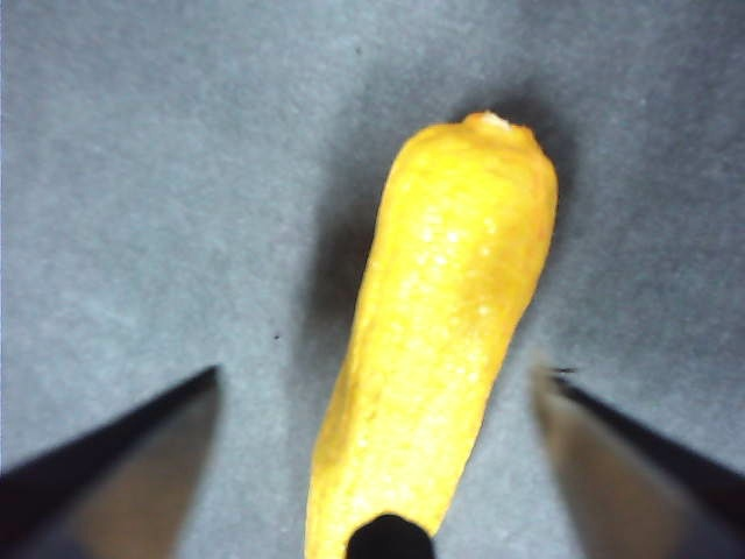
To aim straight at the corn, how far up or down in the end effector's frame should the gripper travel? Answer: up by 1.8 cm
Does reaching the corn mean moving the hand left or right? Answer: right
